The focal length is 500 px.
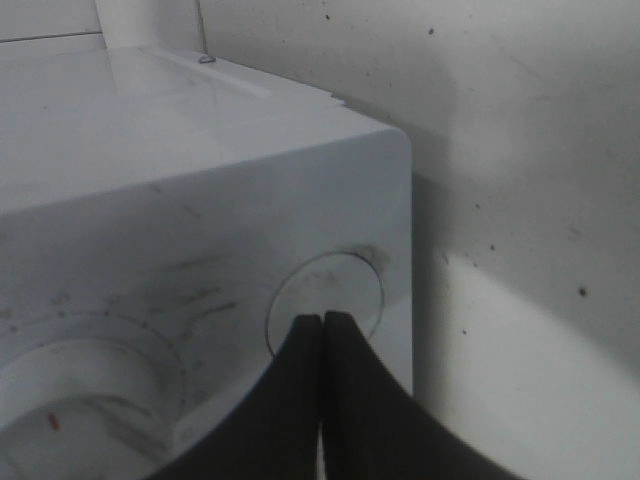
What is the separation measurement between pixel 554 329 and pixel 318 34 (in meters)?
0.136

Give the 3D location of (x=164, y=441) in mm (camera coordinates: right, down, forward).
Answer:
(-32, 45, 103)

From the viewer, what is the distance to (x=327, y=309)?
0.436 feet

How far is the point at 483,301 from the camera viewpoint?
147 millimetres

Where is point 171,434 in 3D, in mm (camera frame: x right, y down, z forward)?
(-31, 45, 107)

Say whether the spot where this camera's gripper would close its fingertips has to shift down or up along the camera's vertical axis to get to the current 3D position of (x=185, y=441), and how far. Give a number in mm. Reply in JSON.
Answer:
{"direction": "down", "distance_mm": 22}

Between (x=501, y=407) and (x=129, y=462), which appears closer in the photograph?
(x=129, y=462)

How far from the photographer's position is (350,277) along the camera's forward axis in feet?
0.437

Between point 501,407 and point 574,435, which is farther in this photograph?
point 501,407

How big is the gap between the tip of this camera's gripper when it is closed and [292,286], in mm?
17

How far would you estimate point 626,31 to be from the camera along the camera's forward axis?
92 mm

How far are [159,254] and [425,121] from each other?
0.087 meters

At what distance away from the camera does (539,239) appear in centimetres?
12.3

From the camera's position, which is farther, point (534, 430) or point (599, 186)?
point (534, 430)

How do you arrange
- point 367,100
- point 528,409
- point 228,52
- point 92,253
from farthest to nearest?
point 228,52 > point 367,100 > point 528,409 > point 92,253

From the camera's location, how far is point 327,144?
0.118 metres

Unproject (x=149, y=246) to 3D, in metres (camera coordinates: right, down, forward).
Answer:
(-0.036, 0.005, 0.105)

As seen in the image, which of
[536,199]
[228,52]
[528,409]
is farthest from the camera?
[228,52]

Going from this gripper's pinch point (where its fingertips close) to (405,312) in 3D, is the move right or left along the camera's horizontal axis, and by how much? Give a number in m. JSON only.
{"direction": "right", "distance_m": 0.025}

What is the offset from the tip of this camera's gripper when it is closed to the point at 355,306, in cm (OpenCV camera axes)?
(1.0, -0.8, 1.7)

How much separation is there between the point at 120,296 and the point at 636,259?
0.347ft

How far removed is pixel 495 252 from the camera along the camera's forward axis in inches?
5.42

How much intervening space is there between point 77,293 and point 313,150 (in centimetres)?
5.8

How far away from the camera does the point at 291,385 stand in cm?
8.4

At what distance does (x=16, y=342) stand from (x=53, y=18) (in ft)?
2.669

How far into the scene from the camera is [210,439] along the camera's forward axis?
0.069m
